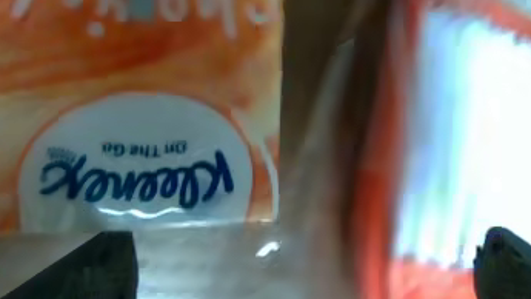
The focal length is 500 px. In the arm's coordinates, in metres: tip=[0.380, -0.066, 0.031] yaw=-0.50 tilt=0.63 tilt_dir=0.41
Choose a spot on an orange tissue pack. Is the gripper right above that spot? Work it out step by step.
Orange tissue pack: at (112, 31)
Spot straight below the gripper: (255, 217)
Error right in the image ≈ -0.035 m
Error up in the image ≈ 0.040 m
Image right, in the arm's axes = (cos(yaw), sin(yaw)) = (cos(-0.50), sin(-0.50)) = (0.878, -0.479)
Image up, in the arm's axes = (-sin(yaw), cos(yaw)) = (0.479, 0.878)
Move = error right * image right + error up * image up = -0.035 * (0.878, -0.479) + 0.040 * (0.479, 0.878) = (-0.012, 0.052) m
Goal = tip + move = (0.380, -0.066) + (-0.012, 0.052) = (0.368, -0.014) m
Distance to move = sqrt((-0.012)^2 + 0.052^2) = 0.053 m
Lined up (within 0.02 m)? 0.053 >= 0.02, so no
